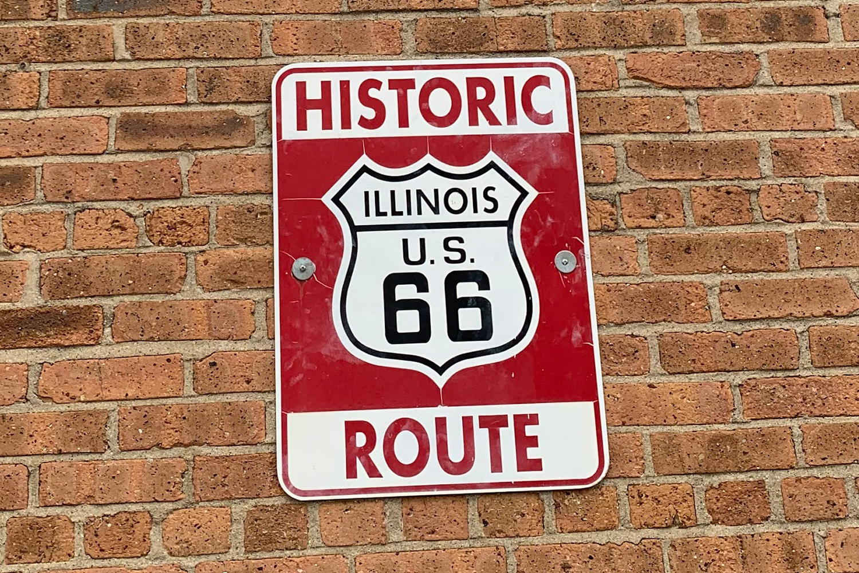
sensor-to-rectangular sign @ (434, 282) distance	1.73 m
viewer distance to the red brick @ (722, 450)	1.71 m
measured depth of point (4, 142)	1.77 m
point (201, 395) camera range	1.70 m
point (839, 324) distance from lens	1.76 m
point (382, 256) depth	1.73 m
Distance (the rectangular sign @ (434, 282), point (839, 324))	0.59 m
